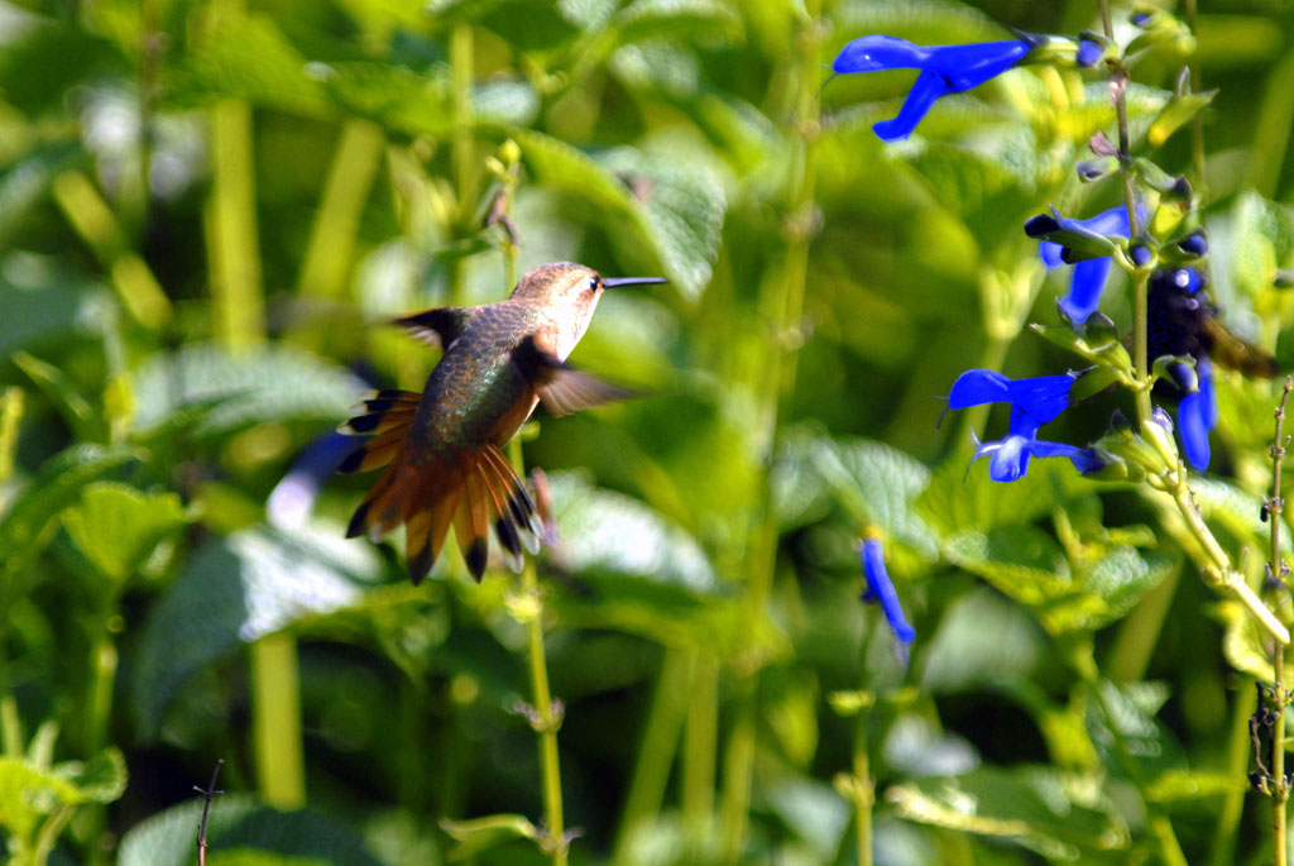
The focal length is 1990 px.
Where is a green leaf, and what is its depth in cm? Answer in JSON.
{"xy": [243, 835], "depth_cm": 45.1}
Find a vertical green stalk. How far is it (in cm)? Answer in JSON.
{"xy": [544, 701], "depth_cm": 41.6}
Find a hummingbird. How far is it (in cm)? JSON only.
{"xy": [475, 417], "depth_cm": 40.4}
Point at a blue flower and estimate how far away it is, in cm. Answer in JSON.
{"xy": [931, 66], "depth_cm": 36.9}
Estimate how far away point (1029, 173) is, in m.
0.479
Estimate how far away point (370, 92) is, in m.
0.467
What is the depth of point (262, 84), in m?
0.483
